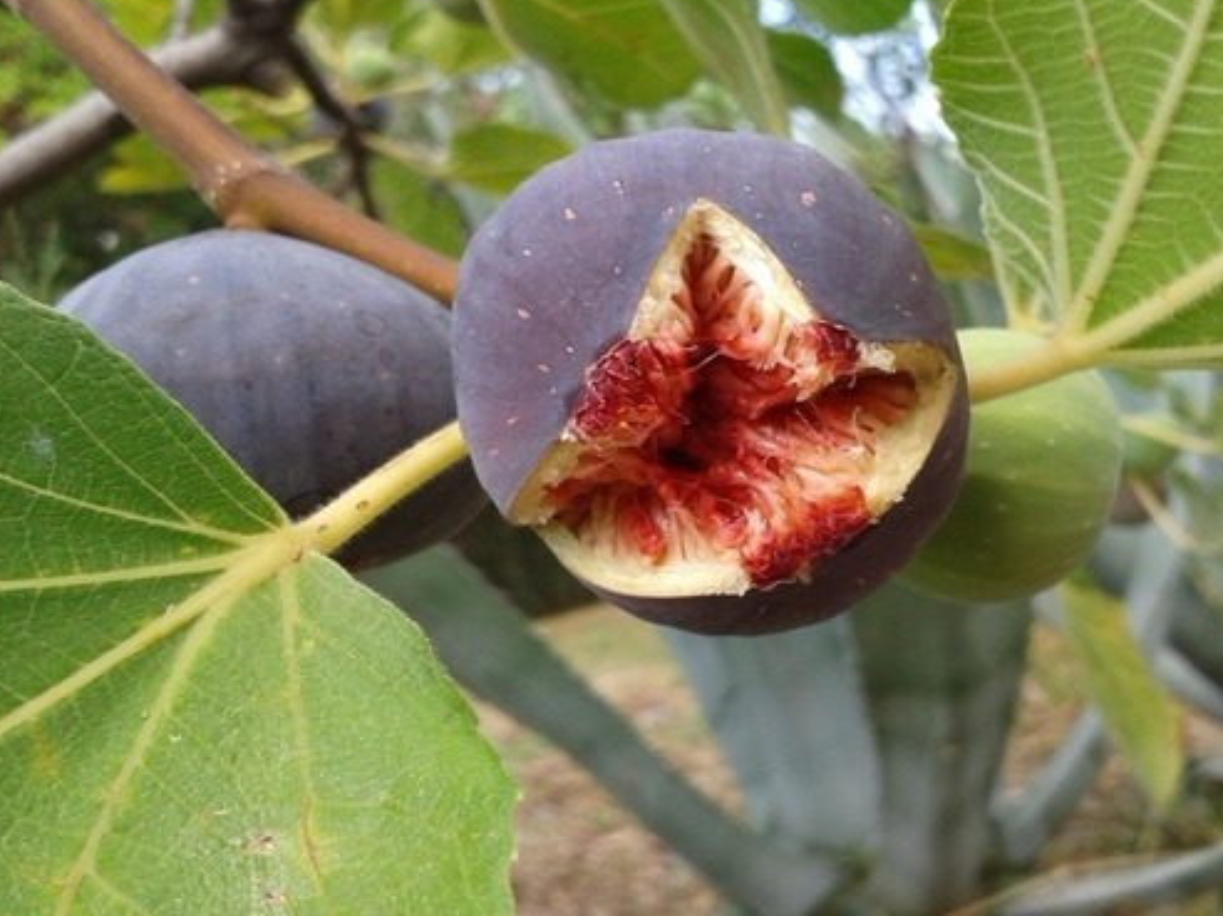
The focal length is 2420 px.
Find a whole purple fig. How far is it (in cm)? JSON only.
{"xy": [293, 371], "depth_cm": 27.9}
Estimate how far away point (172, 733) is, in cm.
24.9
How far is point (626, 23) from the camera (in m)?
0.411
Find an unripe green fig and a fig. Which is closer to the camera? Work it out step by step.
Unripe green fig: pixel (1025, 482), depth ≈ 29.5 cm
Fig: pixel (708, 378), depth ≈ 24.6 cm
Comparison: 24.6 < 29.5
Closer to the camera: fig
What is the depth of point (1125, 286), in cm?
26.5
